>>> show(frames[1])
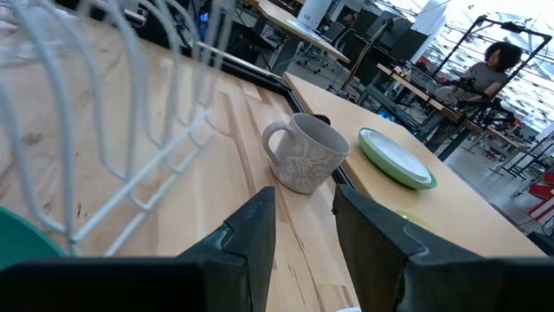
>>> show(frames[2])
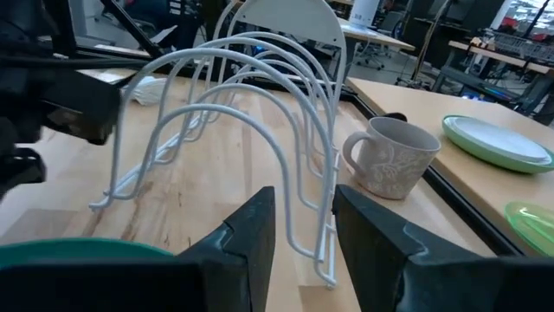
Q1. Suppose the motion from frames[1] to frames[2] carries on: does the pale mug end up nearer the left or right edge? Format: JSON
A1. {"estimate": "right"}

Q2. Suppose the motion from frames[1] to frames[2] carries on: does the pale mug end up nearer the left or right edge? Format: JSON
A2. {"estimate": "right"}

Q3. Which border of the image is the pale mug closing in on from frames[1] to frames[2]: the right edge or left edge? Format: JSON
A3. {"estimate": "right edge"}

